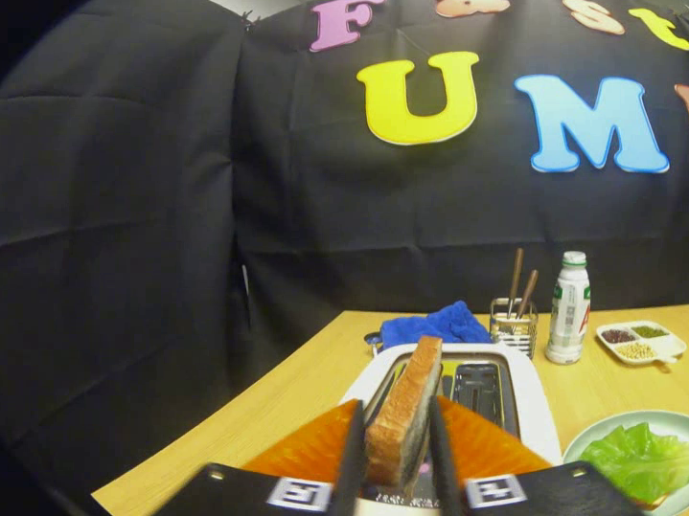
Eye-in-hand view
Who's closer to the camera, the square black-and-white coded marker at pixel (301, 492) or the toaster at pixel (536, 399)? the square black-and-white coded marker
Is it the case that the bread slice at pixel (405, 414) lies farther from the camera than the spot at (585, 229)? no
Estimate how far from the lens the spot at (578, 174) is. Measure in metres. roughly 0.530 m
